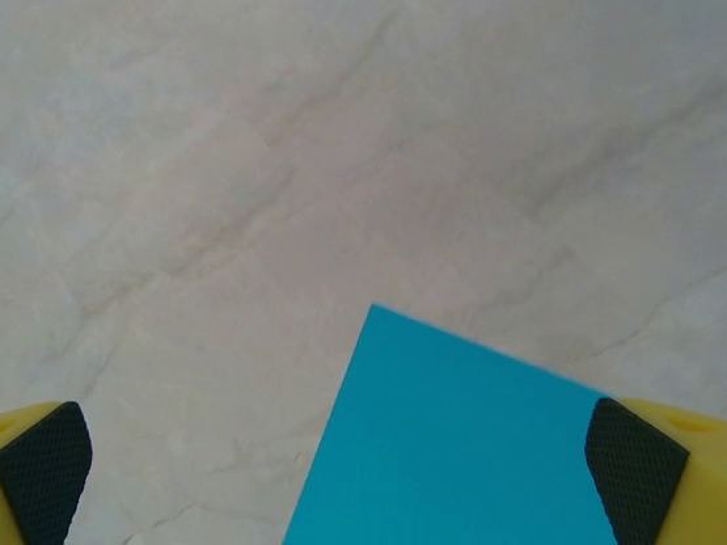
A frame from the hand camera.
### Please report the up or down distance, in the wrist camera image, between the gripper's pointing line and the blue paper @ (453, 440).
Down by 98 mm

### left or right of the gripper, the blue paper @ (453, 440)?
Right

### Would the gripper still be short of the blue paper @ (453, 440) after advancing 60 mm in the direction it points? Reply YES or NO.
YES

